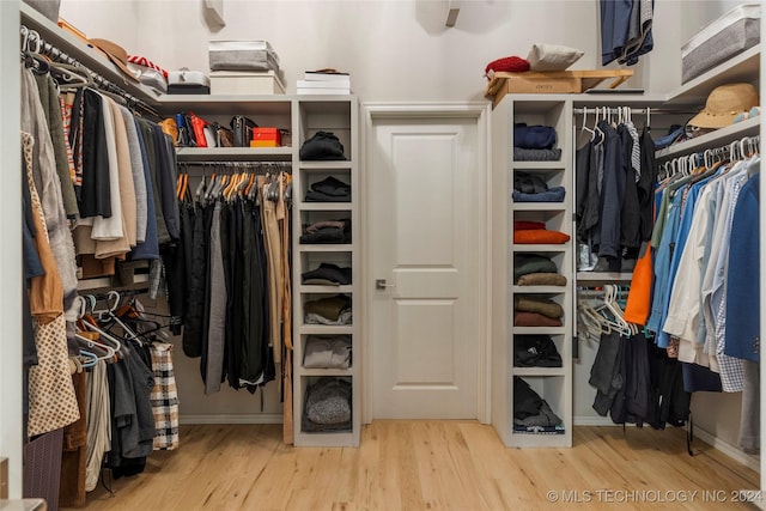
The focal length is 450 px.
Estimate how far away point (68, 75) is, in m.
1.767
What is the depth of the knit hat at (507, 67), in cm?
253.7
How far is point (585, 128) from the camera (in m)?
2.627
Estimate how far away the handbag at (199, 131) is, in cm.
255.9
